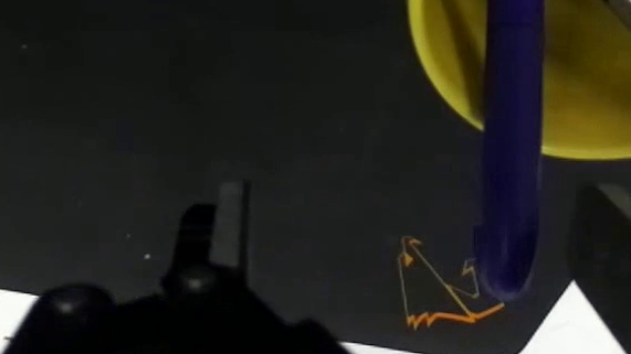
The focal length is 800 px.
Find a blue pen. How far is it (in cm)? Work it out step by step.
Position in the image: (513, 79)
Endpoints: (485, 57), (542, 59)
Apparent span = sqrt((542 - 485)^2 + (59 - 57)^2) = 57 px
True span ≈ 1.0 cm
Depth = focal length * true span / apparent span = 800 * 1.0 / 57 = 14.0 cm
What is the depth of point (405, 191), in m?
0.323
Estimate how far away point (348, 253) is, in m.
0.350
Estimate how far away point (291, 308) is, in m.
0.380
